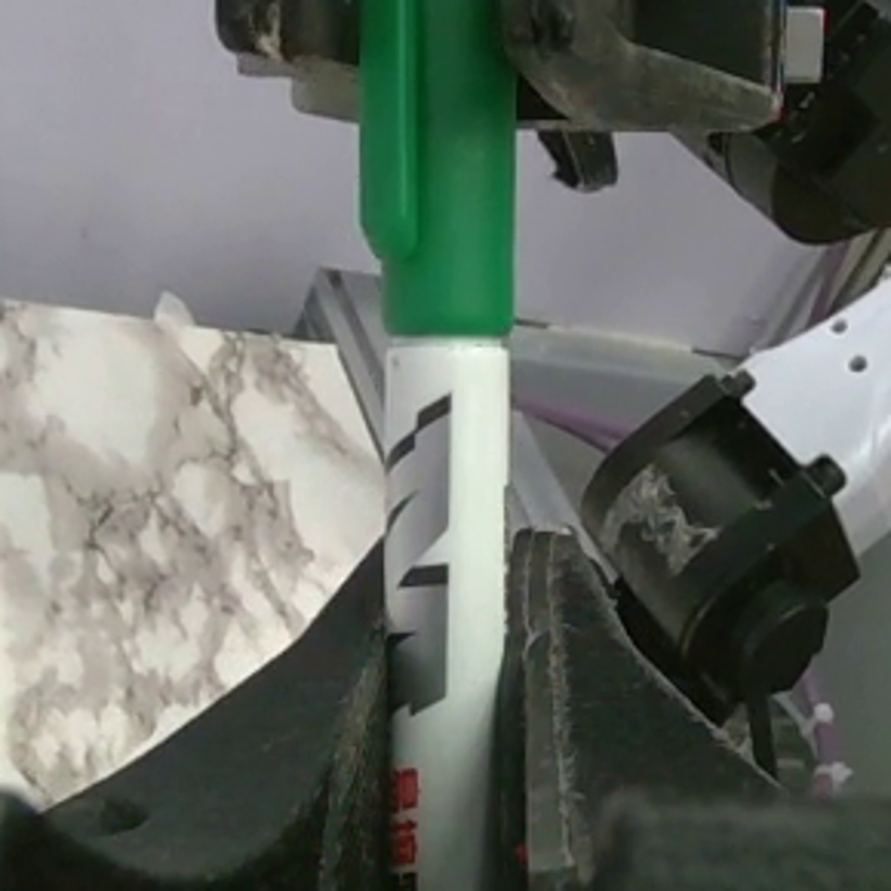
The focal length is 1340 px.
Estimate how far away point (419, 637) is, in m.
0.11
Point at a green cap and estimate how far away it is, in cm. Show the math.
Position in the image: (437, 72)
Opposite edges: (364, 84), (514, 84)
Apparent span = 514 − 364 = 150 px
True span ≈ 1.2 cm
Distance from the camera = focal length × true span / apparent span = 1340 × 1.2 / 150 = 10.7 cm
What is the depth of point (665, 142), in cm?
74.1
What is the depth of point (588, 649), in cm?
10.6
